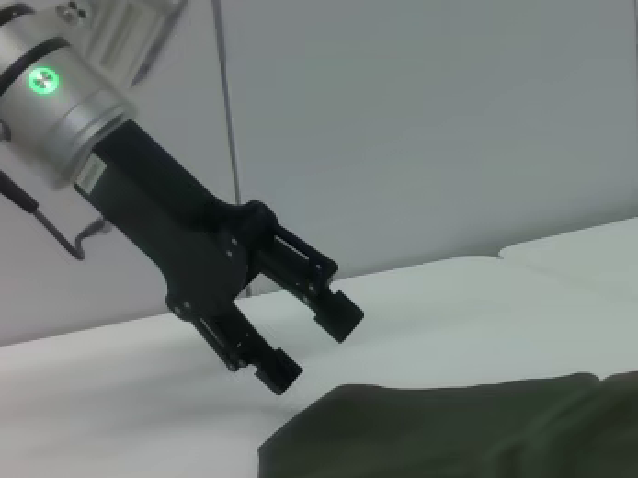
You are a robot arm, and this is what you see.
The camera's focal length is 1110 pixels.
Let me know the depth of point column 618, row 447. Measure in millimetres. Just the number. 496
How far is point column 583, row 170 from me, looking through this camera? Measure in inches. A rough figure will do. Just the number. 39
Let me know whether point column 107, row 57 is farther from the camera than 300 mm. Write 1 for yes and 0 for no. 1
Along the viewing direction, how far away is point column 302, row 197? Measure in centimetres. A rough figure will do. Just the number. 89
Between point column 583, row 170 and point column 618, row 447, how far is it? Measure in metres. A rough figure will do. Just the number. 0.53
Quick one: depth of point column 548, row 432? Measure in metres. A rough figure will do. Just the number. 0.51
